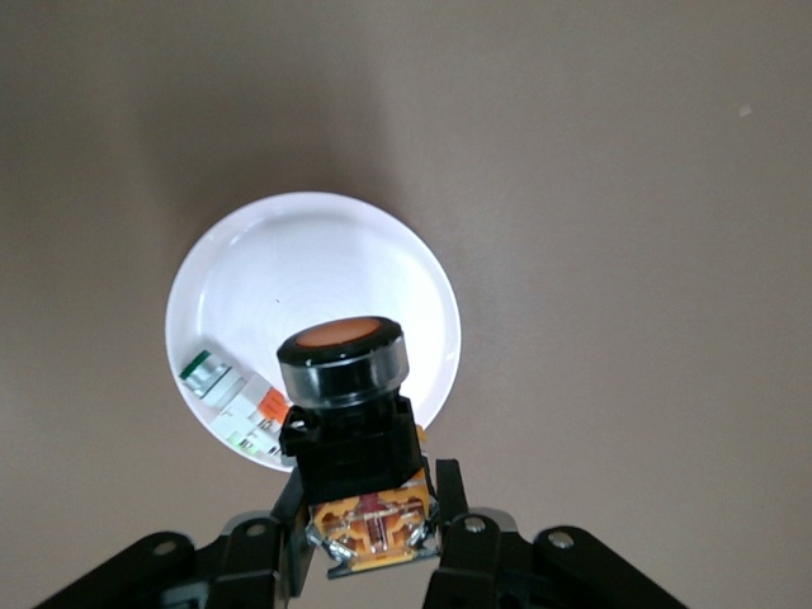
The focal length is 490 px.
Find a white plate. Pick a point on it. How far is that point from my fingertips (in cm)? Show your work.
Where the fingertips would meet: pixel (376, 485), depth ≈ 16.4 cm
White plate: pixel (297, 260), depth ≈ 31.1 cm
Ahead = object depth - fingertip depth = 31.1 - 16.4 = 14.7 cm
Right of the fingertips ≈ -6.0 cm
Down from the fingertips ≈ -8.9 cm
Distance = √(ahead² + right² + down²) = √(14.7² + (-6.0)² + (-8.9)²) = 18.2 cm
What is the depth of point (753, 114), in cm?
30.9
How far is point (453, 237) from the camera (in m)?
0.317
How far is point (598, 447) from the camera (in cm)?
35.3
